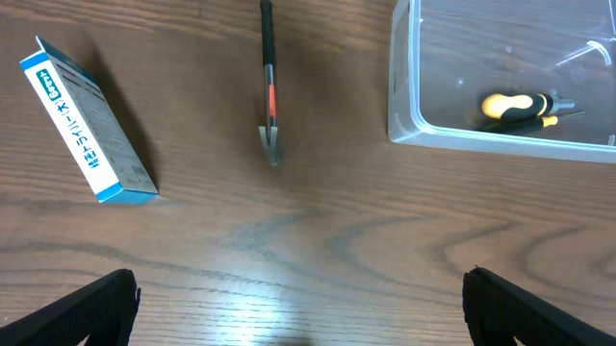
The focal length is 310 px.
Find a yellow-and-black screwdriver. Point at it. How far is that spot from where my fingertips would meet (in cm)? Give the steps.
Where the fingertips would meet: at (307, 284), depth ≈ 9.5 cm
Yellow-and-black screwdriver: at (521, 107), depth ≈ 34.3 cm
Ahead = object depth - fingertip depth = 34.3 - 9.5 = 24.8 cm
Right of the fingertips ≈ 23.5 cm
Down from the fingertips ≈ -10.7 cm
Straight-line distance = sqrt(ahead^2 + right^2 + down^2) = sqrt(24.8^2 + 23.5^2 + (-10.7)^2) = 35.8 cm
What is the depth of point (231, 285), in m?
0.315
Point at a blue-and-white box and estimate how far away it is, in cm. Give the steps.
Pixel: (67, 89)
Edges: (37, 37), (133, 203)
Size in pixels = sqrt((133 - 37)^2 + (203 - 37)^2) = 192 px
Physical size ≈ 15.5 cm
Distance = focal length * physical size / size in pixels = 310 * 15.5 / 192 = 25.0 cm
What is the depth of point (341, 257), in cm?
32.9
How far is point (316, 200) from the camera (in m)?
0.334
